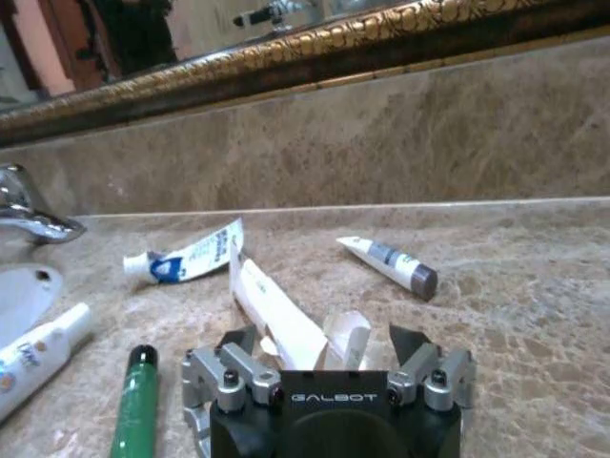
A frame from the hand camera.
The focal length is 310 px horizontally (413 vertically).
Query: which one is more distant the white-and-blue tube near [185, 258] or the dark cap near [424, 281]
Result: I'd go with the white-and-blue tube.
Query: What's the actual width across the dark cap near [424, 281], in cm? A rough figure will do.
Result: Approximately 2 cm.
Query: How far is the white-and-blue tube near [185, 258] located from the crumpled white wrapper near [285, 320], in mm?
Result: Estimated: 210 mm.
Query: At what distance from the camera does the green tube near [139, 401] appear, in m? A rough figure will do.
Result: Roughly 0.23 m.
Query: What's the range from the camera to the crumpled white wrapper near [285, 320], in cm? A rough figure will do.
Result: Around 25 cm.
